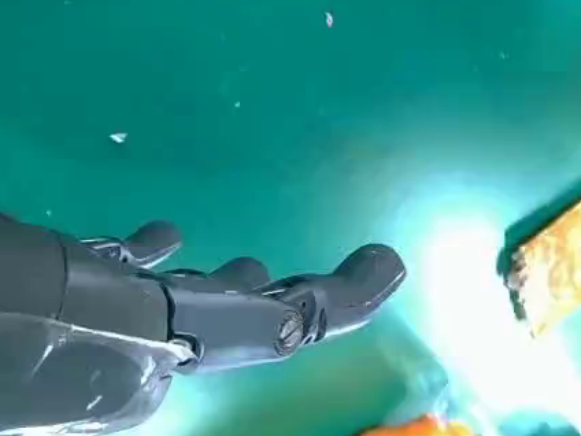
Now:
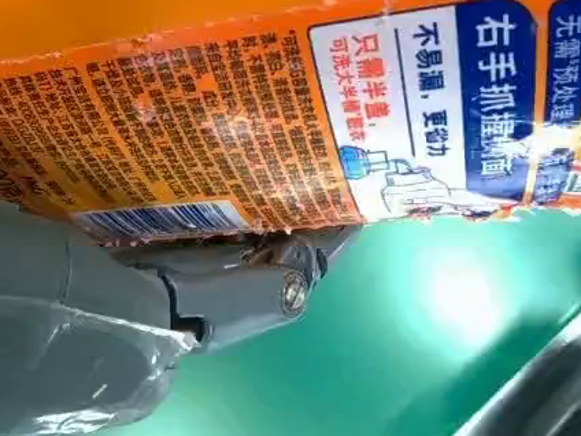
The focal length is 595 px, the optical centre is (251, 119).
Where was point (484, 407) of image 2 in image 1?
out of view
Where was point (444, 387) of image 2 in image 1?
out of view
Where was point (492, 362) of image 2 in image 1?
out of view
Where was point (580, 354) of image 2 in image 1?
out of view
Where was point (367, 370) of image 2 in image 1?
out of view
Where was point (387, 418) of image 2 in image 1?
out of view
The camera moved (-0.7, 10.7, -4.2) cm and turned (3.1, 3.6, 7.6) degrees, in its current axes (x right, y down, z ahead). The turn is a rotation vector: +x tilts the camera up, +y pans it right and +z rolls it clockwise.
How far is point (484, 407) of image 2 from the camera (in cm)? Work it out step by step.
Match in image 1: out of view, so can't triangulate
Depth ≈ 70.6 cm
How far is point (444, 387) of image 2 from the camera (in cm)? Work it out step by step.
Match in image 1: out of view, so can't triangulate
Depth ≈ 62.0 cm
